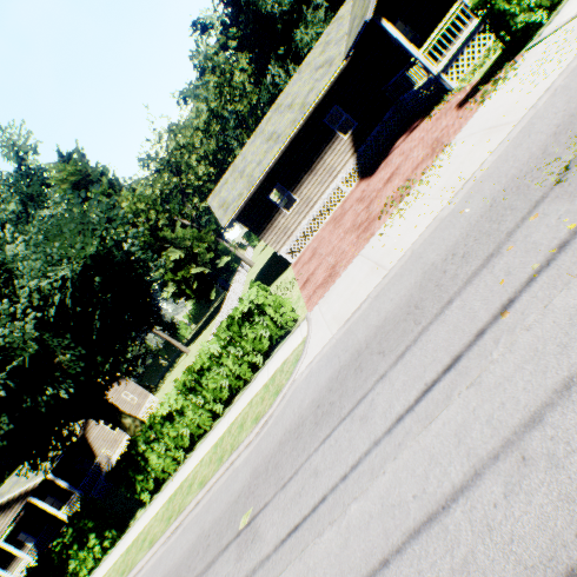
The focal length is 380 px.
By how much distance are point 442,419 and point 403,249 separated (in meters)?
5.44

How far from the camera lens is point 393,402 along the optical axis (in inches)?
231

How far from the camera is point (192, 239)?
43.8m

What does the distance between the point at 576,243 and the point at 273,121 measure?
68.8 feet

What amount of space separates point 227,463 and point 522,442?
26.2ft

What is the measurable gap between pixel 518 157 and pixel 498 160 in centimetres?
65

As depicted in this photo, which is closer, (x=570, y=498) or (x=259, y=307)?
(x=570, y=498)

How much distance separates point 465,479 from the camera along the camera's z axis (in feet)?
13.2

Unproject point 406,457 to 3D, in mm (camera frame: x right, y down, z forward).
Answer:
(1525, 2202, 4906)

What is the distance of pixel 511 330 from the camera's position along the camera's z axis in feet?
16.0

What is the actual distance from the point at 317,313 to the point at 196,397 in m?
5.64

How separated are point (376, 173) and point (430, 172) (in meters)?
7.26

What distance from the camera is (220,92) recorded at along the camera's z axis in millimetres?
54272

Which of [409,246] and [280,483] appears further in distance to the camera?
[409,246]

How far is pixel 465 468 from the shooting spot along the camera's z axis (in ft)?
13.5

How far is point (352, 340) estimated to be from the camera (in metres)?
8.55

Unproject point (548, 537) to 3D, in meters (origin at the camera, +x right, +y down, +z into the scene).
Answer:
(2.08, 2.01, 3.08)

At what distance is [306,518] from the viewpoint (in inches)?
227

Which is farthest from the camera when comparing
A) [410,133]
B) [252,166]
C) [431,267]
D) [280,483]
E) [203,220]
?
[203,220]

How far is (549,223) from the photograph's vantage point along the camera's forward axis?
18.5ft

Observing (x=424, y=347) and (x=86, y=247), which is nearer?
(x=424, y=347)

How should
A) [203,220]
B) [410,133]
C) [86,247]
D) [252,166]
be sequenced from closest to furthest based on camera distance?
[86,247] < [410,133] < [252,166] < [203,220]

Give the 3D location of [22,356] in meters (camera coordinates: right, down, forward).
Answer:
(-7.25, 1.86, 9.83)
